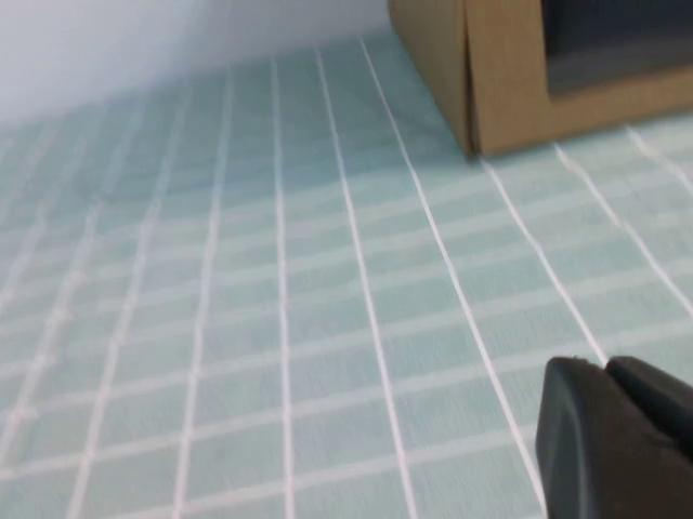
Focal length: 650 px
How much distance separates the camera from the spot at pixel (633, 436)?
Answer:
Somewhere near 8.6 cm.
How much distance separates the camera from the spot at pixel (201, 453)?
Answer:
Somewhere near 28.4 cm.
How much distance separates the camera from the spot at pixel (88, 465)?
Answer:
Somewhere near 29.3 cm.
